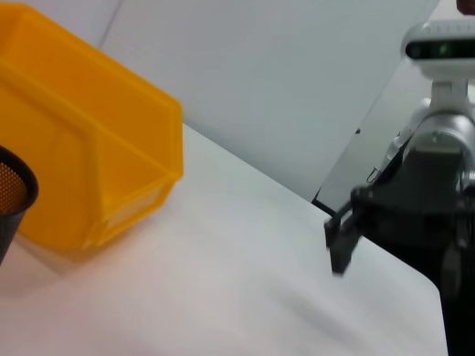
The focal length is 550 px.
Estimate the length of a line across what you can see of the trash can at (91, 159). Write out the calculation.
Real size ≈ 19.1 cm
Edge pixels: (91, 46), (91, 256)
Size in pixels = 256 - 46 = 210 px
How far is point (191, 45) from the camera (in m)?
0.813
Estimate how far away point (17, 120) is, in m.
0.400
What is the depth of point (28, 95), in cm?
39.2
